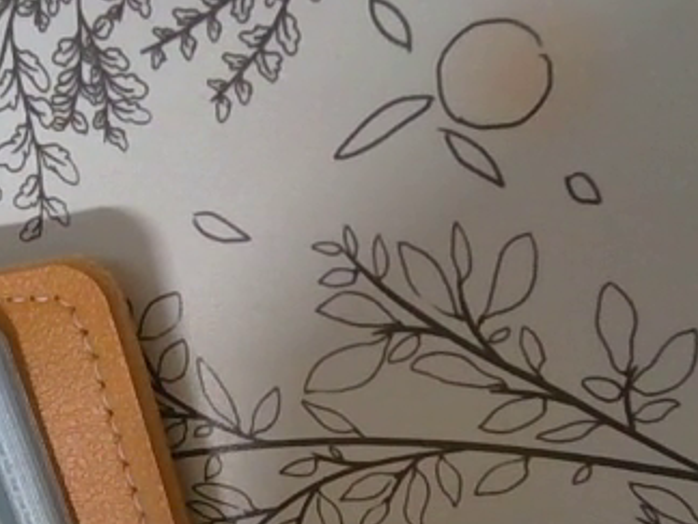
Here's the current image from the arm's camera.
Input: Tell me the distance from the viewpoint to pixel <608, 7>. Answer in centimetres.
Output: Depth: 6.8 cm.
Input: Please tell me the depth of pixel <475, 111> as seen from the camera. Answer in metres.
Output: The depth is 0.072 m.
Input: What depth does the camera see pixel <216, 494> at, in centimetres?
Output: 8.7 cm.
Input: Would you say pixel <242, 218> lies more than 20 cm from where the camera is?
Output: No.
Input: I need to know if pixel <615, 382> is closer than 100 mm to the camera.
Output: Yes.
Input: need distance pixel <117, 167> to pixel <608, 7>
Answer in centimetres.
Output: Straight line: 4.5 cm.
